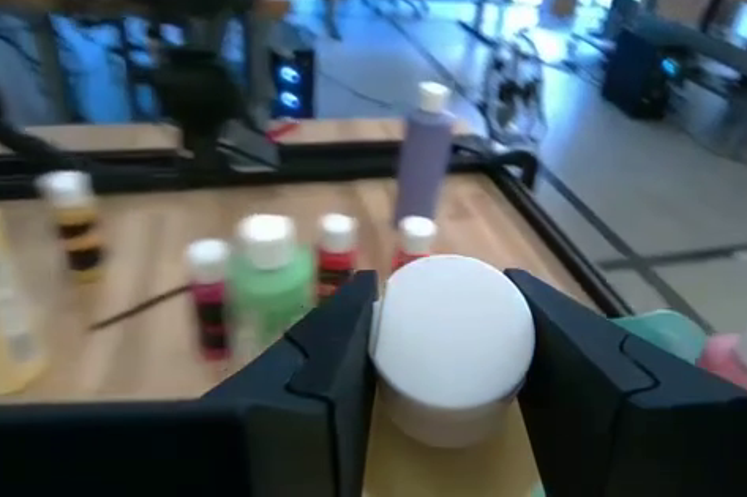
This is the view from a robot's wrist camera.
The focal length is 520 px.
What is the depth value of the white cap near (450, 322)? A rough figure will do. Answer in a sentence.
The camera sees the white cap near (450, 322) at a depth of 0.09m.
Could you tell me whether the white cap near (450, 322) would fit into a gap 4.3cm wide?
Yes.
